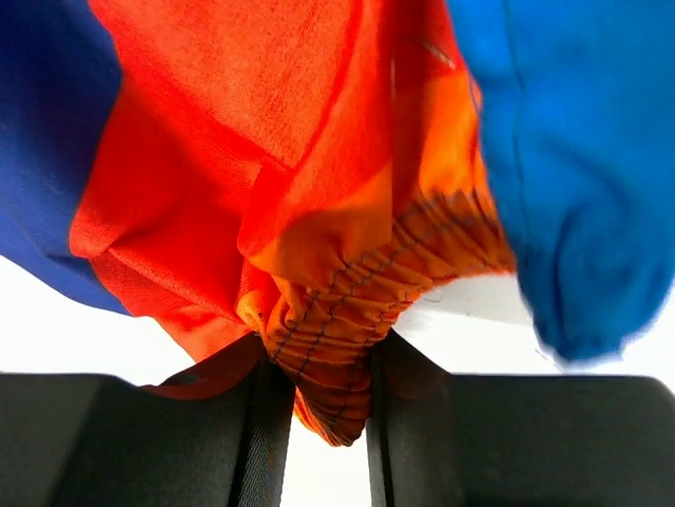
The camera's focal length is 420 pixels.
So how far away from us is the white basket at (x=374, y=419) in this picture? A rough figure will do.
not in frame
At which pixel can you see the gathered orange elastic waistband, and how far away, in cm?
(x=338, y=350), 11 cm
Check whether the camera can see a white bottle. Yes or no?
no
